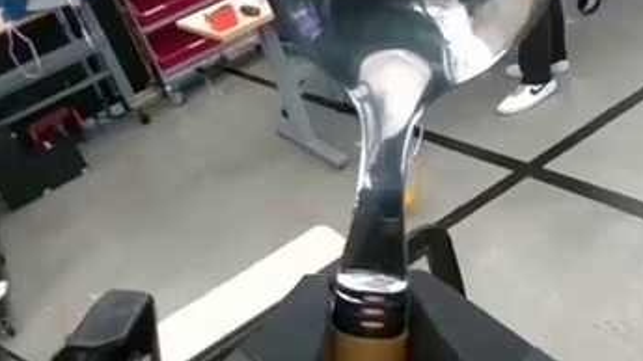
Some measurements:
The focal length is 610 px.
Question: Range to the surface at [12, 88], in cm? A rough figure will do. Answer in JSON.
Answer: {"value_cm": 358}

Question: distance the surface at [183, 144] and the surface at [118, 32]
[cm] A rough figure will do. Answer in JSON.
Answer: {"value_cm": 99}

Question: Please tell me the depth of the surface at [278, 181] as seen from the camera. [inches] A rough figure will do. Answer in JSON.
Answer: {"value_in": 111}

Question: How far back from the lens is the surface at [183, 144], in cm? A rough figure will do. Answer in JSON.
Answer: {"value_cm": 359}

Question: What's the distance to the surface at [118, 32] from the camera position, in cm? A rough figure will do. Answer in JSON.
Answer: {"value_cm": 395}

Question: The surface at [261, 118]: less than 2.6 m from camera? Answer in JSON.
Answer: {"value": false}

